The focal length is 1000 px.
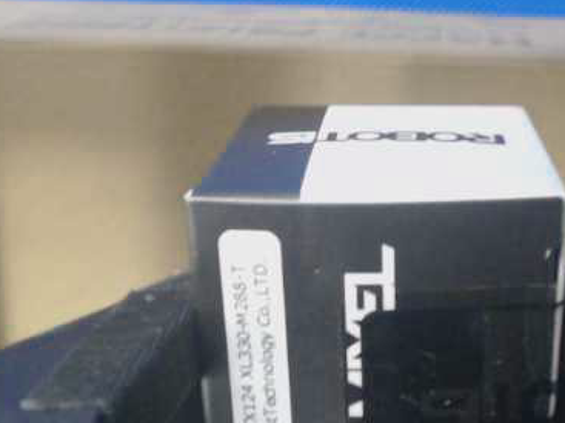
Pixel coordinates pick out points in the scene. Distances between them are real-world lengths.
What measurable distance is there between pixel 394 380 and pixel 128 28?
0.089 metres

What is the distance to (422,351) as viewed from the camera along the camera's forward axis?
0.124 metres

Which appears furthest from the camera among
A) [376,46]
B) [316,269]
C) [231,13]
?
[231,13]

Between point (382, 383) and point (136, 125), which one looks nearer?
point (382, 383)

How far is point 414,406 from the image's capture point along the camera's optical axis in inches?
4.99

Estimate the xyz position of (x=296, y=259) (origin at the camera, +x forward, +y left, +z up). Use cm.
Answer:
(12.1, -0.2, -0.6)

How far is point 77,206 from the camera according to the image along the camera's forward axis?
0.253 m

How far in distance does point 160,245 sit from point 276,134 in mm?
115

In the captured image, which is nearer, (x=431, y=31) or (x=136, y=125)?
(x=431, y=31)

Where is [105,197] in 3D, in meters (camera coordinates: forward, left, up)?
(0.251, 0.044, 0.003)

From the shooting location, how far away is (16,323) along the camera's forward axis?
267 millimetres

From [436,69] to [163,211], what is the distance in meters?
0.075

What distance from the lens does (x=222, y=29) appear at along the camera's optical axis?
0.597 ft

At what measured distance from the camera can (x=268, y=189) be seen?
0.393ft

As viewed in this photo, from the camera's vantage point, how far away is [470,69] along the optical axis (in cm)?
22.7

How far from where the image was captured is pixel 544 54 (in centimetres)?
16.1

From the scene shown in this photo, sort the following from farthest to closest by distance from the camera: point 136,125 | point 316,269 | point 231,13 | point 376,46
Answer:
point 136,125 > point 231,13 > point 376,46 > point 316,269

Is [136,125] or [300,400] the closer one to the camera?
[300,400]

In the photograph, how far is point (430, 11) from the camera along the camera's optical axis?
0.739 feet

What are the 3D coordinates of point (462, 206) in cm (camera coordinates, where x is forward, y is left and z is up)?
(11.5, -2.1, 0.1)

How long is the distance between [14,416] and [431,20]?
0.141 metres

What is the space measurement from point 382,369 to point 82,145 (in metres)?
0.141
